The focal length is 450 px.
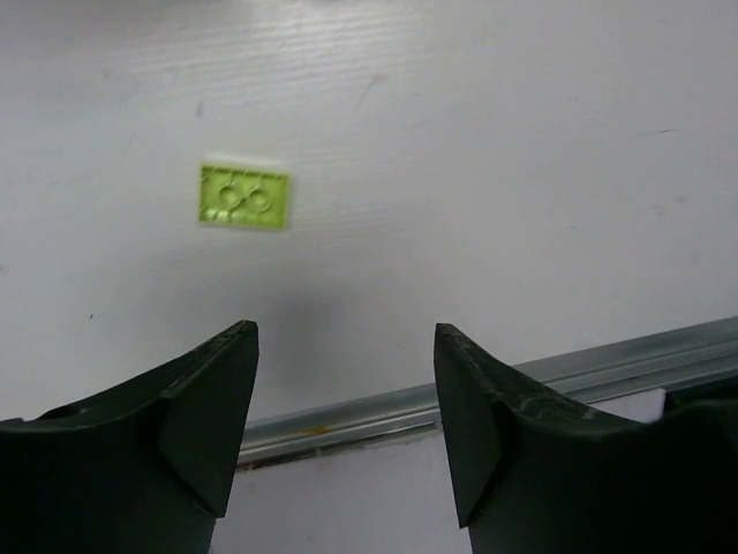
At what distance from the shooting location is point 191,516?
9.6cm

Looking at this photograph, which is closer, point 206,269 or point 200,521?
point 200,521

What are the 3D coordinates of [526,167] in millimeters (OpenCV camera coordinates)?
(108, -73, 292)

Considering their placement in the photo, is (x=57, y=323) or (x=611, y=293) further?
(x=611, y=293)

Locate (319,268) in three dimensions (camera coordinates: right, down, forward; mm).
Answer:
(-26, -8, 288)

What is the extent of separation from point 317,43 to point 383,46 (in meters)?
0.037

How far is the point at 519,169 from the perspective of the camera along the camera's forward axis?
29.2 cm

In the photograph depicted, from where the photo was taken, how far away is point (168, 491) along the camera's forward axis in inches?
3.37

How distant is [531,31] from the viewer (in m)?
0.266

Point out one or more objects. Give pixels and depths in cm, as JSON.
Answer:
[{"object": "flat yellow-green lego", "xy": [243, 196], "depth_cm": 25.6}]

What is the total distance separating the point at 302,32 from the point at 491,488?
0.799 ft

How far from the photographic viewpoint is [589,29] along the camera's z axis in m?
0.272

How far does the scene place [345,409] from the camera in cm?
32.6

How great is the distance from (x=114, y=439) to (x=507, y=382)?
72 millimetres

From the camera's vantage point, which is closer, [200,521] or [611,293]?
[200,521]

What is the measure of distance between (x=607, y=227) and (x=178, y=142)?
0.286m

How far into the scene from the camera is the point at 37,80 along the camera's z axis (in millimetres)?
229

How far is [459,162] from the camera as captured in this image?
0.283 metres
